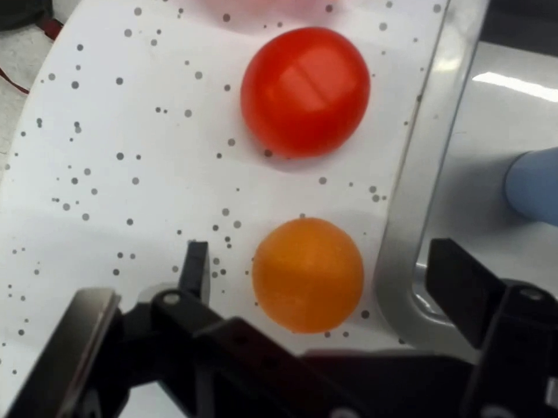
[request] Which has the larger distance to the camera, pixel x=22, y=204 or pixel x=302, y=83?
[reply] pixel x=22, y=204
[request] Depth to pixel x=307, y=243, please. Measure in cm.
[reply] 14.8 centimetres
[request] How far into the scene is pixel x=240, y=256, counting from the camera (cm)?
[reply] 18.6 centimetres
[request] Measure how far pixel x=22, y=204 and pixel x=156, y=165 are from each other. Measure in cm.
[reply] 6.5 centimetres
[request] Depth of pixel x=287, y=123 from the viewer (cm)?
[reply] 15.1 centimetres
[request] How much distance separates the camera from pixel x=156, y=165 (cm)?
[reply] 18.4 centimetres
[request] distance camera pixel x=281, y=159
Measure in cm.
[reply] 18.2 centimetres
